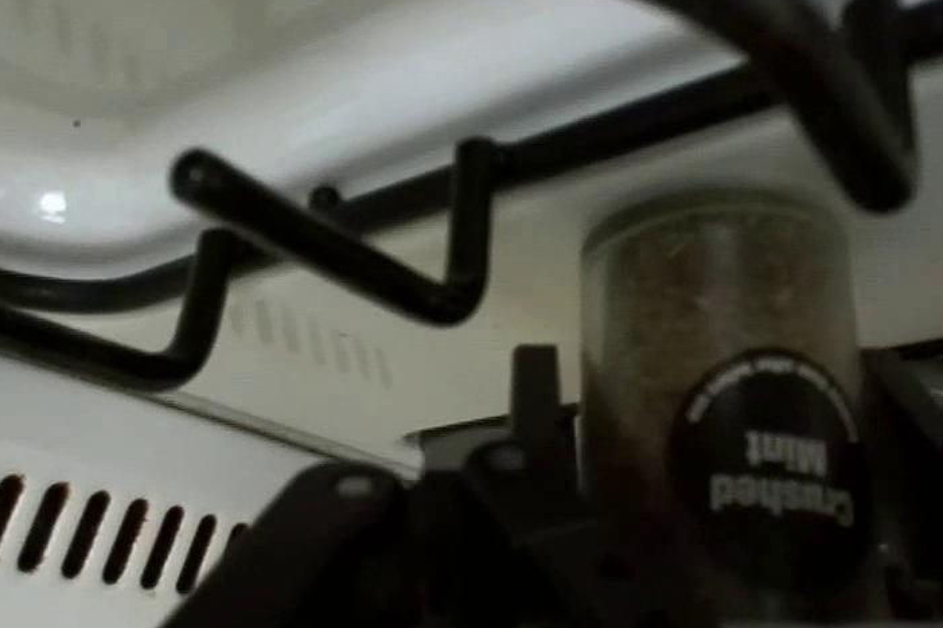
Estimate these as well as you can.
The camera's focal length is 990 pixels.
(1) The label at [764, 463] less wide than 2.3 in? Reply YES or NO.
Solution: YES.
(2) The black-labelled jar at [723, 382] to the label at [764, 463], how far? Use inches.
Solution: 0.5 in.
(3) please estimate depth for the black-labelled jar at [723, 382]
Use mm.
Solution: 137 mm.
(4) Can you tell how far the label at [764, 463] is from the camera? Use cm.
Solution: 13.1 cm.
